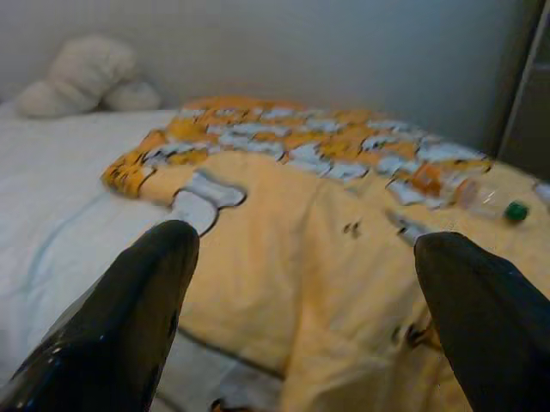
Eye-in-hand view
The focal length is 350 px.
- Please tell me the depth of the green cap @ 516,212 as seen from the camera. Report lengths in centimeters.
- Around 48.5 cm.
- What's the distance to the spot at pixel 266,233 from the camera position? Report lengths in centimeters.
- Around 40.7 cm.
- Looking at this photo, what's the depth of the spot at pixel 137,148? Report lengths in centimeters.
- Around 80.9 cm.
- Do you think the spot at pixel 339,225 or the spot at pixel 439,309 is closer to the camera?
- The spot at pixel 439,309.
- How far from the camera would you say the spot at pixel 517,239 is? Report lengths in centimeters.
- Around 47.3 cm.
- Camera distance of the spot at pixel 386,355? Report lengths in centimeters.
- Around 33.9 cm.
